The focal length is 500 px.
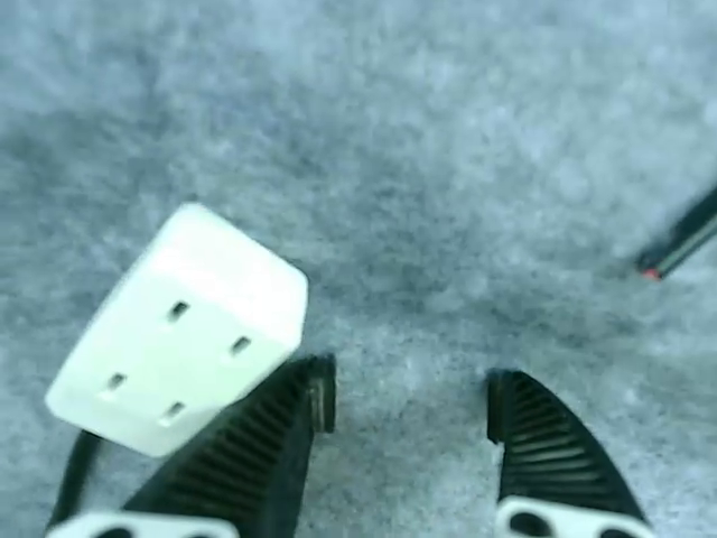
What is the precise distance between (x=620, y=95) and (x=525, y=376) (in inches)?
2.36

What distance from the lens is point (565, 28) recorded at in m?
0.087

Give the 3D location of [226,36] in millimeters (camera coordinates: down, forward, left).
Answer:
(-40, 87, 25)

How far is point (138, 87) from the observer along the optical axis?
90 millimetres

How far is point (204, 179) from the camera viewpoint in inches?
3.82

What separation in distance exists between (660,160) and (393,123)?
0.166 ft

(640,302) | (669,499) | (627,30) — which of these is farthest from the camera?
(669,499)

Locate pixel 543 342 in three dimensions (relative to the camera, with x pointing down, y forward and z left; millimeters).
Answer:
(16, 111, -38)

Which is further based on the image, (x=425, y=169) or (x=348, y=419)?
(x=348, y=419)

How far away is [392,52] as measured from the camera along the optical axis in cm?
8.8

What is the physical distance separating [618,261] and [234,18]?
86 millimetres

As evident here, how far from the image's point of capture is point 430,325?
11.0 cm

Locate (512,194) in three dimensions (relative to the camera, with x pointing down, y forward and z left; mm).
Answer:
(-15, 98, -27)

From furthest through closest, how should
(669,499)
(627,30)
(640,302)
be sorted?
(669,499), (640,302), (627,30)

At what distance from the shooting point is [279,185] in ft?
0.319

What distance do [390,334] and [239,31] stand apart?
2.57 inches

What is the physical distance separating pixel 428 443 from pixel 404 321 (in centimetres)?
3.4

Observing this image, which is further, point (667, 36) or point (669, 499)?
point (669, 499)

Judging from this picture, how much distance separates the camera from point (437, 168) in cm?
9.6

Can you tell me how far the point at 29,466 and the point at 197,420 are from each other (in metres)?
0.051

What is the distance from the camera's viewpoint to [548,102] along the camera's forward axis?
0.091 metres

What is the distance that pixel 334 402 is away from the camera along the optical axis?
0.384ft

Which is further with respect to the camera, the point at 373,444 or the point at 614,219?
the point at 373,444
